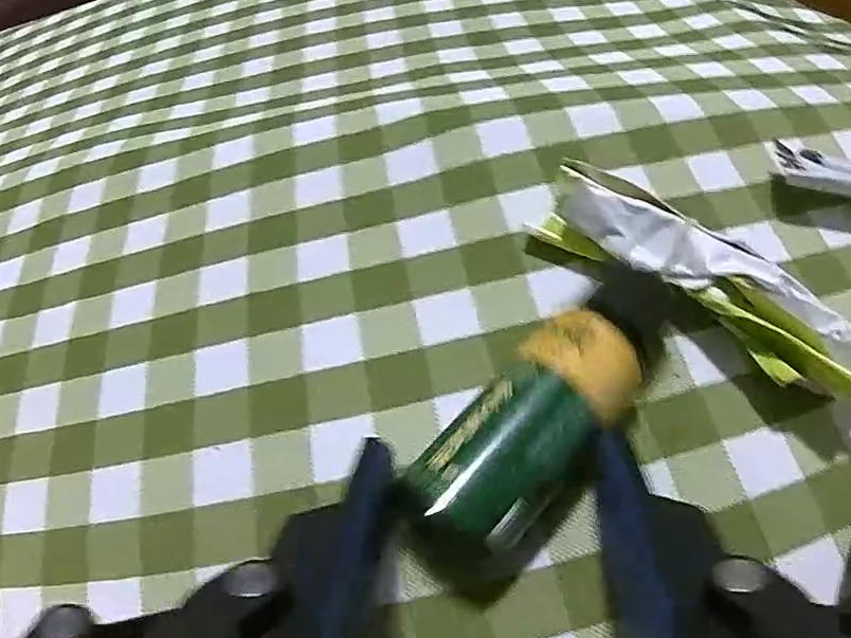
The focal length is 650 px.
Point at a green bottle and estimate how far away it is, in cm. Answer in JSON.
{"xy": [492, 469], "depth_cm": 10.3}
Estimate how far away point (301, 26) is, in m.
0.278
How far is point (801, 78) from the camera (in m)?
0.208
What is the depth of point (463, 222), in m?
0.169
